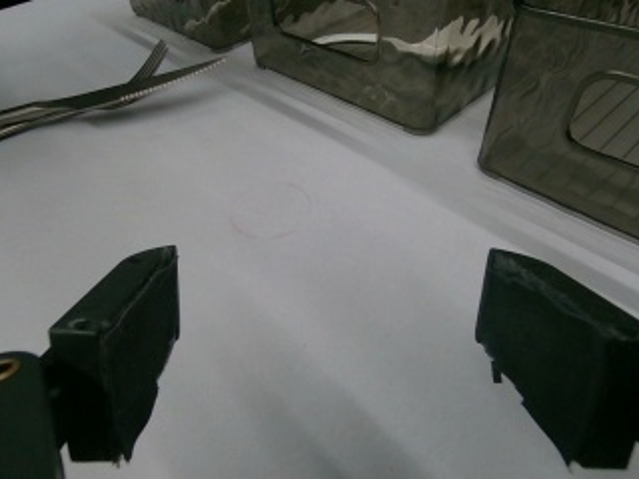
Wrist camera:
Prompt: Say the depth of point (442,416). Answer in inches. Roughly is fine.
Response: Around 5 in.

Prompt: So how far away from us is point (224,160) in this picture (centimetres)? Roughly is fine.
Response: 24 cm or so.

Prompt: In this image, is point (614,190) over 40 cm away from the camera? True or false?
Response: false

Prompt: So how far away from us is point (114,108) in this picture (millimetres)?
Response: Looks like 282 mm.

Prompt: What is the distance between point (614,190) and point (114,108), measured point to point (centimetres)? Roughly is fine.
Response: Straight line: 28 cm.

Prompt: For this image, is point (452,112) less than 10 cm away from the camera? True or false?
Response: false

